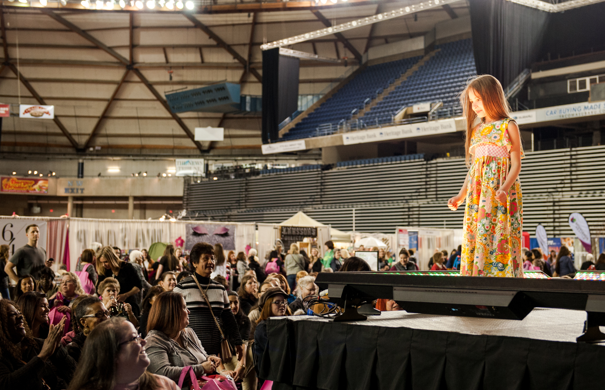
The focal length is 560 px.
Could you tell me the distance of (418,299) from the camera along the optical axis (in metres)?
1.90

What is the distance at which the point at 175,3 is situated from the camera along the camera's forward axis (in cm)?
2099

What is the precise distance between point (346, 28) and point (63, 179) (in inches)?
739

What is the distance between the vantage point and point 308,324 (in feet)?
6.90

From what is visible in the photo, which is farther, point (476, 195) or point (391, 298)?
point (476, 195)

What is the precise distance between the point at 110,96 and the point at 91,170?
5121 millimetres

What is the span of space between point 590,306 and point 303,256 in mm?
8867

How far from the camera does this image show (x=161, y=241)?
1275 cm

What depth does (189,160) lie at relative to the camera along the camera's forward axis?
99.1 feet

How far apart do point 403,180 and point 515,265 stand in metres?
19.5

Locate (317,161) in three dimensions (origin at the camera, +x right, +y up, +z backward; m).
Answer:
(0.78, 1.75, -29.42)

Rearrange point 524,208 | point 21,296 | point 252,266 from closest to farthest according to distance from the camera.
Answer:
point 21,296, point 252,266, point 524,208

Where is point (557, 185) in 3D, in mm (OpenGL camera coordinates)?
(8291, 298, -18109)

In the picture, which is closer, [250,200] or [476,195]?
[476,195]

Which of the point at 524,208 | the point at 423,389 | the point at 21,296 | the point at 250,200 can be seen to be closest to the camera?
the point at 423,389

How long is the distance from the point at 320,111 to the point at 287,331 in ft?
81.2

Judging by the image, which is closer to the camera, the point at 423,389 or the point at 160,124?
the point at 423,389

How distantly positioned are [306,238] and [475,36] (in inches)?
398

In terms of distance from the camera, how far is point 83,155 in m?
31.8

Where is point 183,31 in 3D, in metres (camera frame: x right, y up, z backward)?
(-5.73, 7.86, -26.79)

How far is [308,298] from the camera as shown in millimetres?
3696

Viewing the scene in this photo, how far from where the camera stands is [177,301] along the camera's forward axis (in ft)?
9.83

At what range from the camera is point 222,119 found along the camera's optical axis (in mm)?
30994
